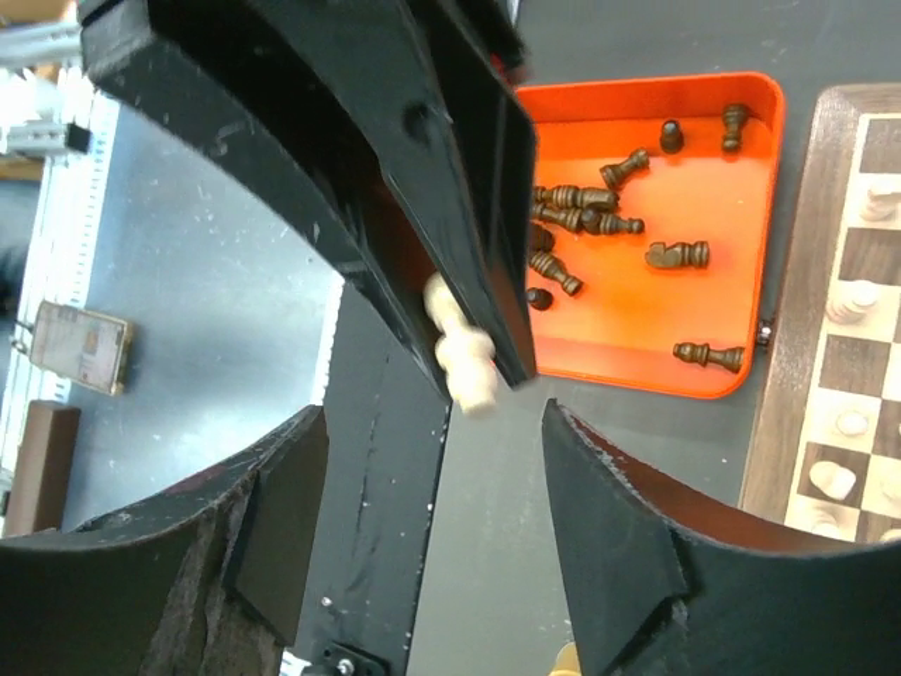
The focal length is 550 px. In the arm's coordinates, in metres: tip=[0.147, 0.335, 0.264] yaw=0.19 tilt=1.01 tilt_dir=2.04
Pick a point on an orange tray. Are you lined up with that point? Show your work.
Orange tray: pixel (611, 334)
Where the gripper would land if lowered vertically: (584, 399)
Offset right in the picture: about 0.019 m
Offset up in the picture: about 0.044 m
Picture right, in the arm's axes = (cos(yaw), sin(yaw)) = (cos(0.19), sin(0.19)) = (0.982, 0.189)
Picture up, in the arm's axes = (-sin(yaw), cos(yaw)) = (-0.189, 0.982)
Move = offset right * picture right + offset up * picture up = 0.019 * (0.982, 0.189) + 0.044 * (-0.189, 0.982) = (0.010, 0.047) m
Goal = tip + move = (0.147, 0.335) + (0.010, 0.047) = (0.157, 0.382) m
Distance to move = sqrt(0.010^2 + 0.047^2) = 0.048 m
Lined up (within 0.02 m)? 0.048 >= 0.02, so no
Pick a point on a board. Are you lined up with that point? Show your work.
Board: pixel (834, 369)
Where the gripper would land if lowered vertically: (584, 399)
Offset right in the picture: about 0.142 m
Offset up in the picture: about 0.019 m
Picture right, in the arm's axes = (cos(yaw), sin(yaw)) = (cos(0.19), sin(0.19)) = (0.982, 0.189)
Picture up, in the arm's axes = (-sin(yaw), cos(yaw)) = (-0.189, 0.982)
Move = offset right * picture right + offset up * picture up = 0.142 * (0.982, 0.189) + 0.019 * (-0.189, 0.982) = (0.136, 0.045) m
Goal = tip + move = (0.147, 0.335) + (0.136, 0.045) = (0.283, 0.380) m
Distance to move = sqrt(0.136^2 + 0.045^2) = 0.143 m
Lined up (within 0.02 m)? 0.143 >= 0.02, so no
